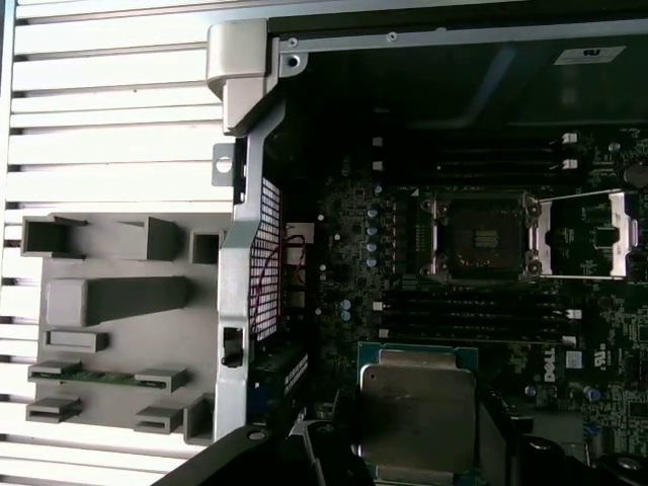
Which one is more distant from the lens: the point at (336, 35) or the cpu located at (417, 410)?
A) the point at (336, 35)
B) the cpu located at (417, 410)

A)

Is the point at (375, 326) set back farther from the camera than the point at (176, 99)?
A) No
B) Yes

A)

Please report the distance between the lens and the point at (207, 261).
A) 639 millimeters
B) 350 millimeters

B)

Estimate depth: the point at (426, 117).
A) 167 millimeters
B) 315 millimeters

B)

